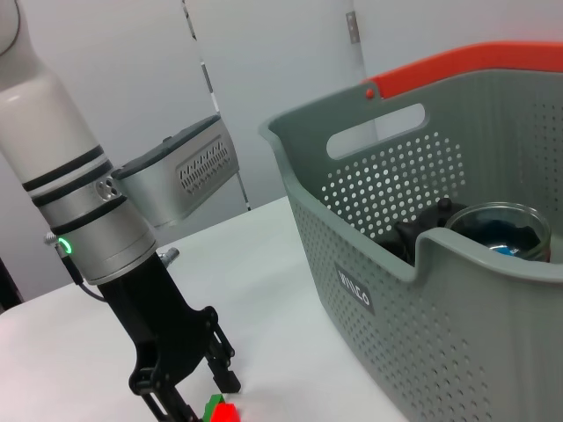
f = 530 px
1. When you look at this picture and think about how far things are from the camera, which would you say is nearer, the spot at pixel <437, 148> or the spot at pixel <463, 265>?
the spot at pixel <463, 265>
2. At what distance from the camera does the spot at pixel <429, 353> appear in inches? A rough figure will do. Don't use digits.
twelve inches
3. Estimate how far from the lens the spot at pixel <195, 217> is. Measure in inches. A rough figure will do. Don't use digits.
thirty-six inches
